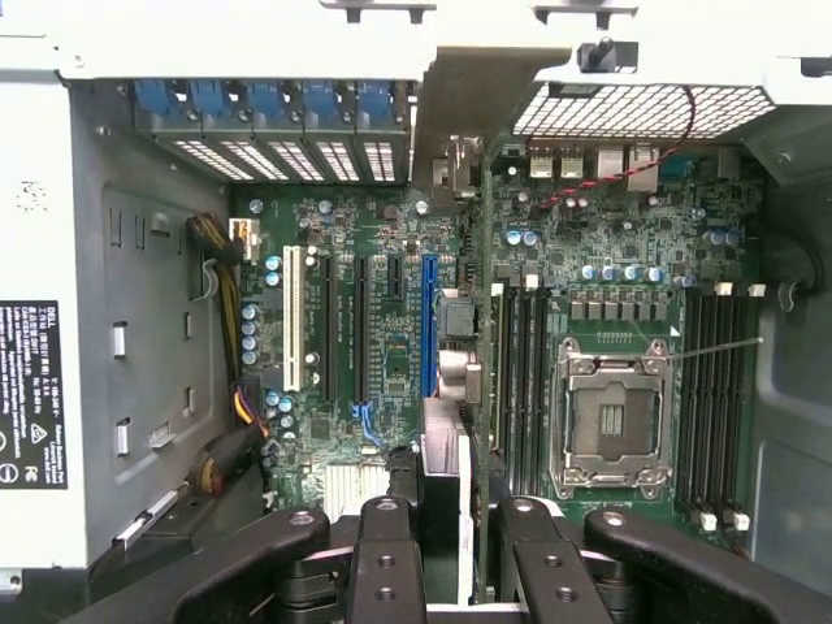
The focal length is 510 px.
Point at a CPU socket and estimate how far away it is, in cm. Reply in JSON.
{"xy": [611, 399], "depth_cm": 31.6}
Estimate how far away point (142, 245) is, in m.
0.21
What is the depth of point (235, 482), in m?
0.26
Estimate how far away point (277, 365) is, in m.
0.31
